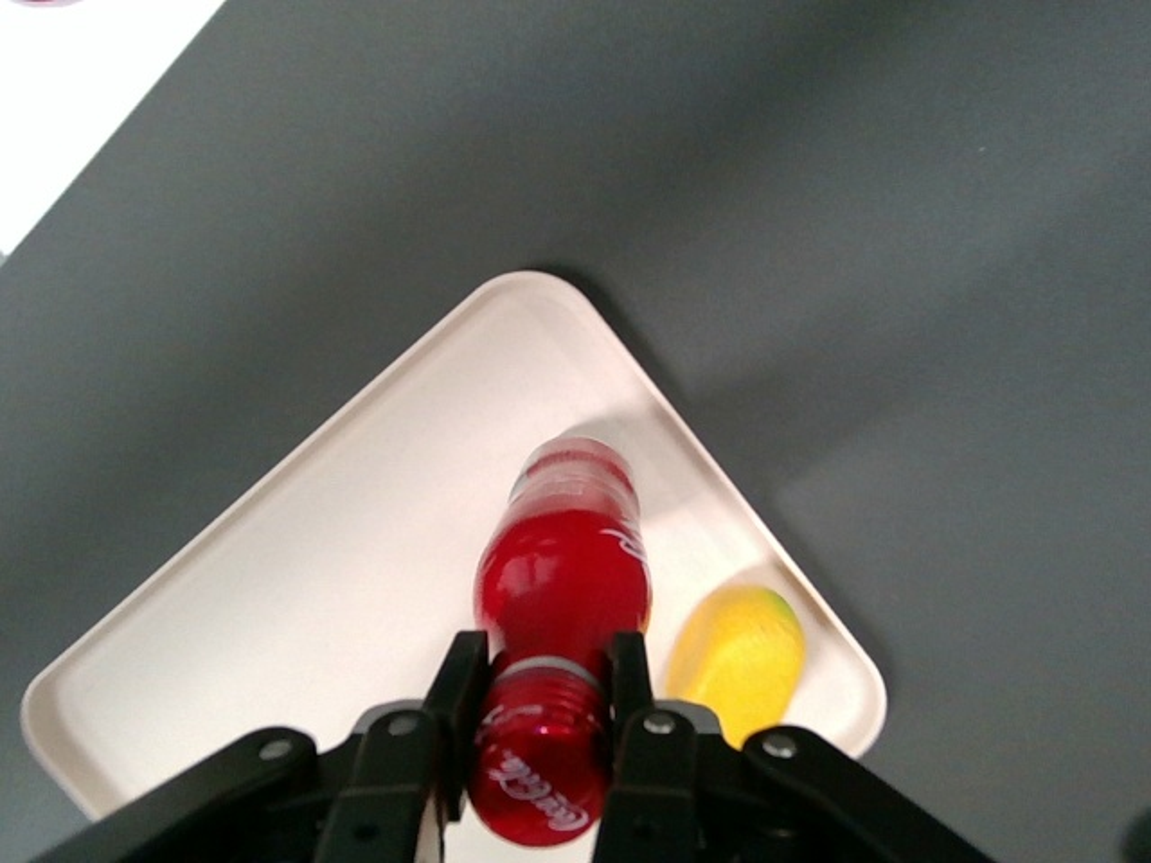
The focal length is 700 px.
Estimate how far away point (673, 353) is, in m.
0.292
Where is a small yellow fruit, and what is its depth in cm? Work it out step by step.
Position in the image: (731, 658)
Opposite edges: (689, 617), (793, 693)
Apparent size = √((793 − 689)² + (693 − 617)²) = 129 px
Actual size ≈ 5.1 cm
Distance = focal length × actual size / apparent size = 700 × 5.1 / 129 = 27.7 cm
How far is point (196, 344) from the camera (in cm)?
31.3
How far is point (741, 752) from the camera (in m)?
0.106
